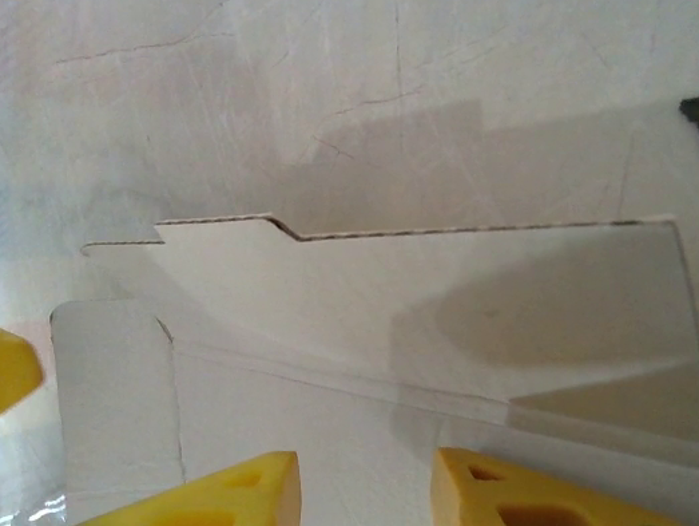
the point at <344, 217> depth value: 10.9 centimeters
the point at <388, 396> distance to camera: 10.2 centimeters
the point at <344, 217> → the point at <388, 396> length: 3.7 centimeters
